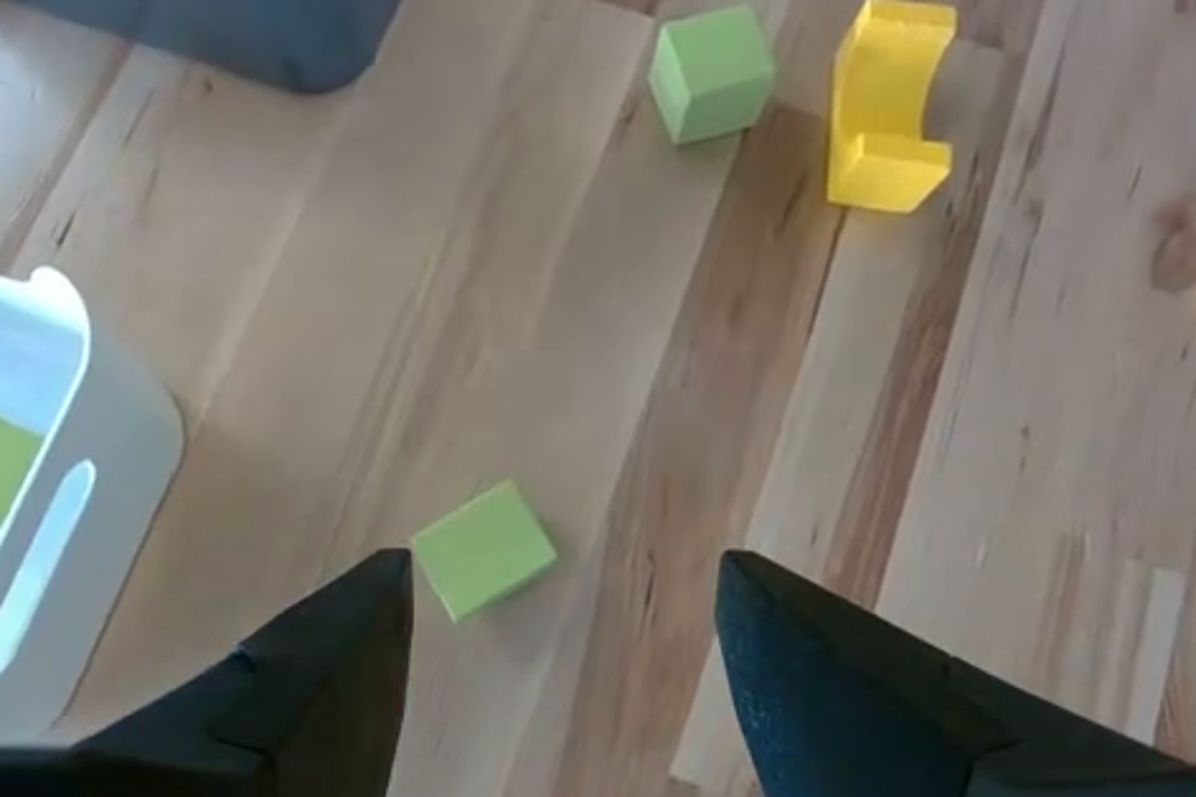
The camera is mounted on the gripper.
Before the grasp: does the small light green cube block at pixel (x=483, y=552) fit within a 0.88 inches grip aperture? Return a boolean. False
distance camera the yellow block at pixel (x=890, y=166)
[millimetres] Close to 262 millimetres.
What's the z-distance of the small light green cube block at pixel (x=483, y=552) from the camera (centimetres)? It's 24.6 centimetres away.
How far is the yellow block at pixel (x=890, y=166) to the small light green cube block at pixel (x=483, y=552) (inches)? About 7.0 inches.
